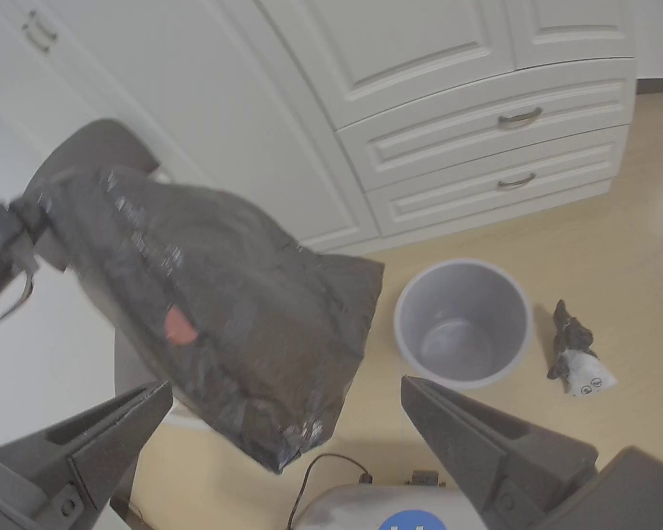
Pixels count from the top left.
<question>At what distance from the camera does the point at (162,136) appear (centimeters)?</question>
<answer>45.5 cm.</answer>
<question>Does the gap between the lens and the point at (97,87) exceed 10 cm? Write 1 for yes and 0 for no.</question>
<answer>1</answer>
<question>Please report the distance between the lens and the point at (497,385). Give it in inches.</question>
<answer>Its depth is about 19.7 in.</answer>
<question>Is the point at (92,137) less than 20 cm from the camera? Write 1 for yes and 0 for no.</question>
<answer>0</answer>
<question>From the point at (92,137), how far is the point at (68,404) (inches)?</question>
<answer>About 35.7 in apart.</answer>
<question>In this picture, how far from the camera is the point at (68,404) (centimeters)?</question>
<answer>The camera is 49.8 cm from the point at (68,404).</answer>
